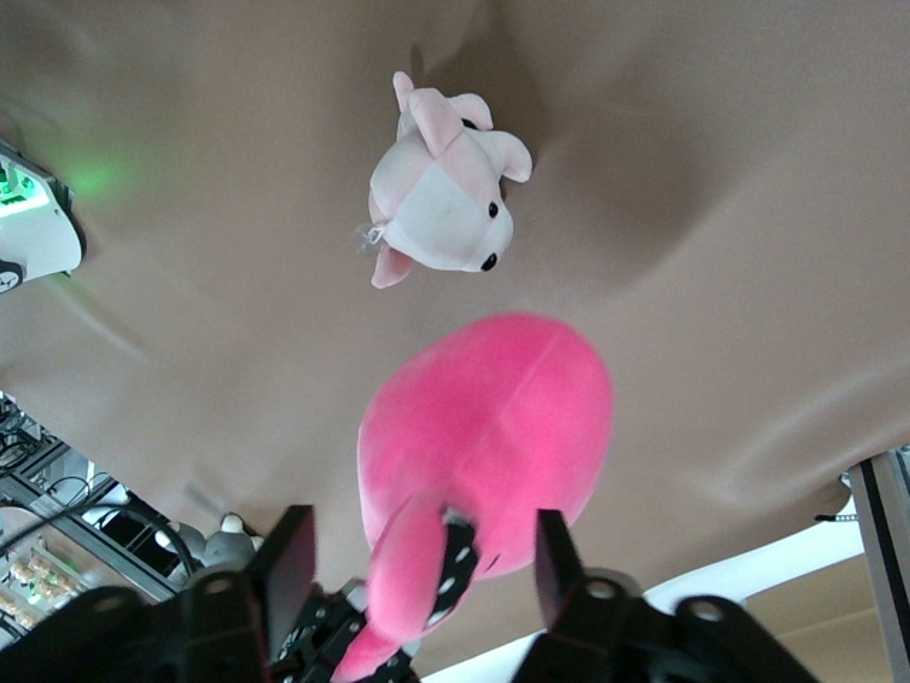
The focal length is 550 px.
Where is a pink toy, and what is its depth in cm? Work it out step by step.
Location: (488, 430)
Endpoints: (378, 392), (504, 573)
Size in the image = √((504 - 378)² + (573 - 392)²) = 221 px
Actual size ≈ 11.4 cm
Distance = focal length × actual size / size in the image = 550 × 11.4 / 221 = 28.4 cm
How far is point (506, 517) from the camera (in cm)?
25.8
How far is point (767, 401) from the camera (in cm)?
52.4
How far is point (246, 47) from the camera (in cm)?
53.2
